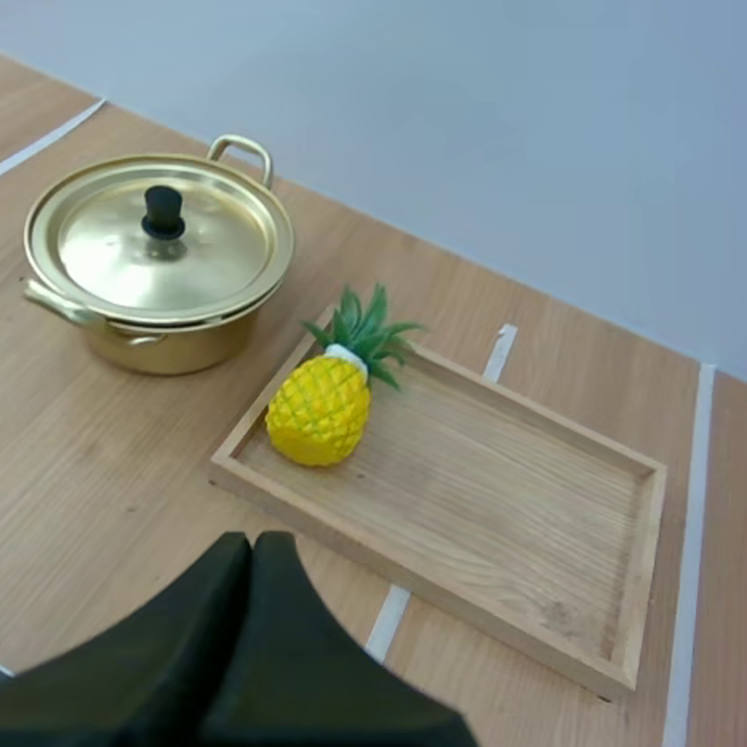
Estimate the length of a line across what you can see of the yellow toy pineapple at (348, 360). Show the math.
Actual size ≈ 12.2 cm
Edges: (303, 463), (381, 286)
Size in pixels = √((381 - 303)² + (463 - 286)²) = 193 px
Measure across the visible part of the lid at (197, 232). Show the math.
Actual size ≈ 16.8 cm
Edges: (33, 268), (287, 214)
Size in pixels = √((287 - 33)² + (268 - 214)²) = 260 px
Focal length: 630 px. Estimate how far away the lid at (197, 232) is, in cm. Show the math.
Depth = focal length × actual size / size in pixels = 630 × 16.8 / 260 = 40.7 cm
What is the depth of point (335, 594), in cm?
35.4
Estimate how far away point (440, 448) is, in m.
0.416
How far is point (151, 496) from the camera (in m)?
0.371
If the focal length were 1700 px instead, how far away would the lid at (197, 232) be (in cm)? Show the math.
Depth = focal length × actual size / size in pixels = 1700 × 16.8 / 260 = 109.8 cm
